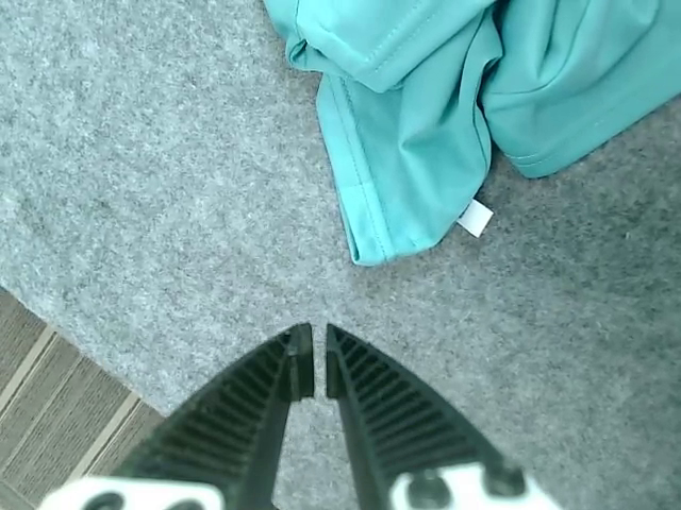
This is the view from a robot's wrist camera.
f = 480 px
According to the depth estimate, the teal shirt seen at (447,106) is 207 mm from the camera.
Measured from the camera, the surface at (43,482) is 1133 mm away.
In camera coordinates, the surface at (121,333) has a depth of 270 mm.
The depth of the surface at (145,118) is 252 mm.
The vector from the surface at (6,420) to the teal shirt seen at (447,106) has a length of 1279 mm.
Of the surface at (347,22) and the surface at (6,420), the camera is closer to the surface at (347,22).
